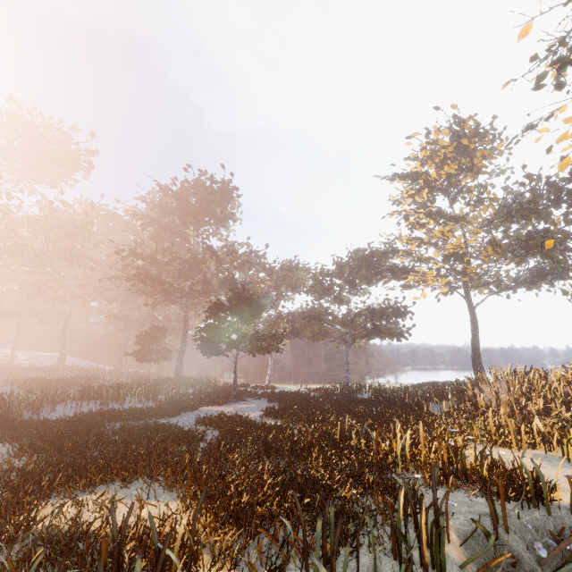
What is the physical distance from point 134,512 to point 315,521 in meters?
3.57

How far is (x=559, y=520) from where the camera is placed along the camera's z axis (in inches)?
222

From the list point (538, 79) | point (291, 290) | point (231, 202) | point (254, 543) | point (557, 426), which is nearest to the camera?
point (254, 543)

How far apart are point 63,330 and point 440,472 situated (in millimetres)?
66598

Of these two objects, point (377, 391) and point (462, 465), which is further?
point (377, 391)

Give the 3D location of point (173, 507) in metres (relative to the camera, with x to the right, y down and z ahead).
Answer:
(-2.40, 4.73, 6.12)

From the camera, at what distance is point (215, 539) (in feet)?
15.7

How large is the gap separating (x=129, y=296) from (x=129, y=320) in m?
4.32

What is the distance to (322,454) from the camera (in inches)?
351

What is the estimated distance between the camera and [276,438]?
10.9 meters

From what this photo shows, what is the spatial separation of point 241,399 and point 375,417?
11.5 metres

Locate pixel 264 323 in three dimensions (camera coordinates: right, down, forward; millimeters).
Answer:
(-3228, 5599, 42156)

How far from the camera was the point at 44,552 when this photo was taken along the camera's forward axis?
136 inches

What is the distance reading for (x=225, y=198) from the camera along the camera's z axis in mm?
36375

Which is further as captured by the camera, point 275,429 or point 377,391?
point 377,391

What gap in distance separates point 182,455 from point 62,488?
316cm

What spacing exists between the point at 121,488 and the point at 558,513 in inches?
379

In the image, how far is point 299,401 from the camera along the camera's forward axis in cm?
1981

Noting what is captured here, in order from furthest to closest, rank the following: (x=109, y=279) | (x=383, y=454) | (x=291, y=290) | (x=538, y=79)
(x=291, y=290), (x=109, y=279), (x=538, y=79), (x=383, y=454)

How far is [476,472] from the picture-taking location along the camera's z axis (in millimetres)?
7152

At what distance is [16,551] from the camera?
15.4 feet

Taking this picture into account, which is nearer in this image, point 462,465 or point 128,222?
point 462,465

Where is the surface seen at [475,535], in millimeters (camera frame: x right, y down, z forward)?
(3485, 4606, 5273)
